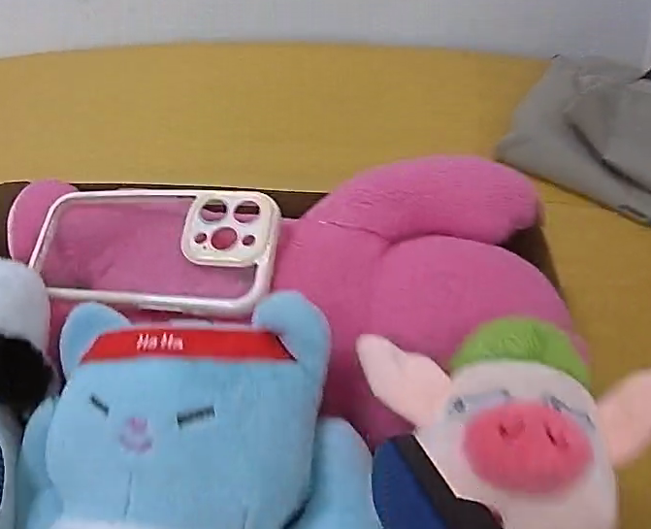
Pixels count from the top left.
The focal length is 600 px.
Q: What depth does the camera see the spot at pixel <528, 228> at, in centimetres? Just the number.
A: 35.6
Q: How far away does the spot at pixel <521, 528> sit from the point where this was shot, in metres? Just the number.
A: 0.181
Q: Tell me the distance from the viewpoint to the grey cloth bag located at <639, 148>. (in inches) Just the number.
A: 22.4
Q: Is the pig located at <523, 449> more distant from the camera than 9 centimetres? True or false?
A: True
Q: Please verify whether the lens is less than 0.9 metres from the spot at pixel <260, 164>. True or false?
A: True
